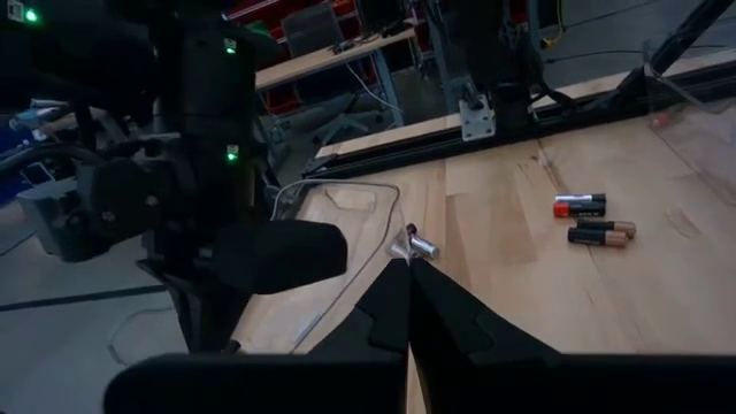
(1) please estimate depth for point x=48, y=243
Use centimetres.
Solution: 16.1 cm
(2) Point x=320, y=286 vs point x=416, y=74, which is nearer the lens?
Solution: point x=320, y=286
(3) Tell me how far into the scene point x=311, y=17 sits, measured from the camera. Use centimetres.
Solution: 299.5 cm
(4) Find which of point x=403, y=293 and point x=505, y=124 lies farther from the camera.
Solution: point x=505, y=124
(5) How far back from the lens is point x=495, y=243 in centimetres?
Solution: 41.1 cm
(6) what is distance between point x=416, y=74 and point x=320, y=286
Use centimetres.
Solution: 356.5 cm
